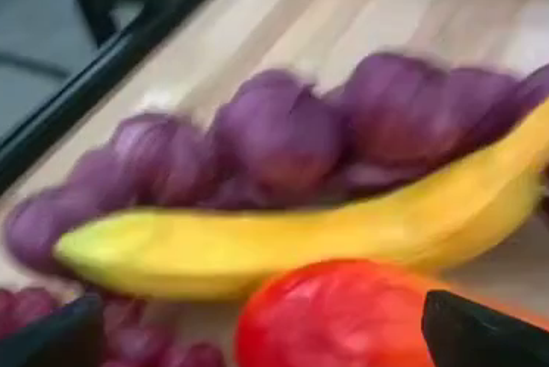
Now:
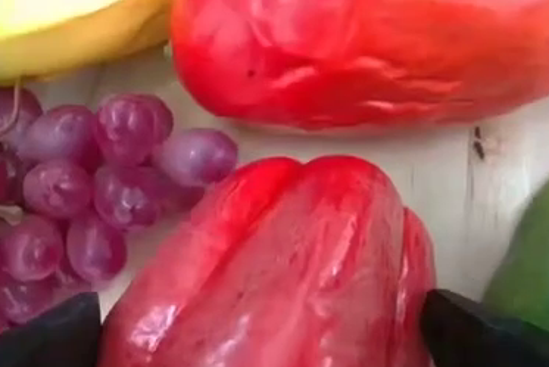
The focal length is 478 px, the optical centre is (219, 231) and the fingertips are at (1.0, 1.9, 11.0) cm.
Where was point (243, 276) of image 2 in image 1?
out of view
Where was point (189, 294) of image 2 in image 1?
out of view
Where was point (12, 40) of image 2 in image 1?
[139, 273]
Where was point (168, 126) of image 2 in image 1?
out of view
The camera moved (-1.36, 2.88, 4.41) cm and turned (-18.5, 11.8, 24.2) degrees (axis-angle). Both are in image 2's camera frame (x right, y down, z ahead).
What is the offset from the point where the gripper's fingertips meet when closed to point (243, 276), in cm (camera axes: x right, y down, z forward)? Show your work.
In image 1: out of view, so can't triangulate
Depth by eye ≈ 9.3 cm
Right of the camera = (x − centre x) × depth ÷ focal length = (243 − 219) × 9.3 ÷ 478 = 0.5 cm
Down from the camera = (y − centre y) × depth ÷ focal length = (276 − 231) × 9.3 ÷ 478 = 0.9 cm
Offset = (right, down, depth) − fingertips = (0.5, 0.9, 9.3) − (1.0, 1.9, 11.0) = (-0.5, -1.0, -1.7) cm
Would closing now pinch that exact spot? maybe
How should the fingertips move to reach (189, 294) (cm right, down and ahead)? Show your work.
In image 1: out of view, so can't triangulate
Depth by eye ≈ 9.5 cm
Right of the camera = (x − centre x) × depth ÷ focal length = (189 − 219) × 9.5 ÷ 478 = -0.6 cm
Down from the camera = (y − centre y) × depth ÷ focal length = (294 − 231) × 9.5 ÷ 478 = 1.3 cm
Offset = (right, down, depth) − fingertips = (-0.6, 1.3, 9.5) − (1.0, 1.9, 11.0) = (-1.6, -0.6, -1.5) cm
Would closing now pinch that exact spot? maybe
